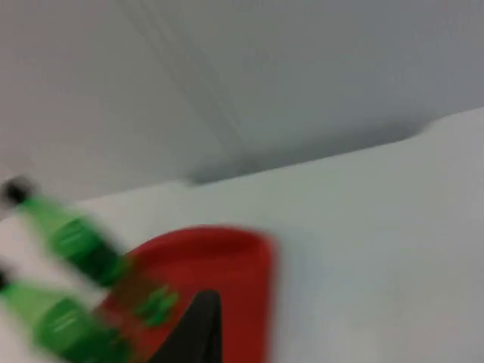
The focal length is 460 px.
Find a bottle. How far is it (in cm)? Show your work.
Pixel: (61, 327)
Opposite edges: (44, 349), (74, 298)
Size in the image = √((74 - 44)² + (349 - 298)²) = 59 px
Actual size ≈ 5.1 cm
Distance from the camera = focal length · actual size / size in the image = 460 · 5.1 / 59 = 39.8 cm
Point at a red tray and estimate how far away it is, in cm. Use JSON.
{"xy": [228, 260], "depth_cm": 60.3}
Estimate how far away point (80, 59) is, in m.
0.624
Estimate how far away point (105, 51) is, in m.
0.608
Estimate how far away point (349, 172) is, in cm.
62.4
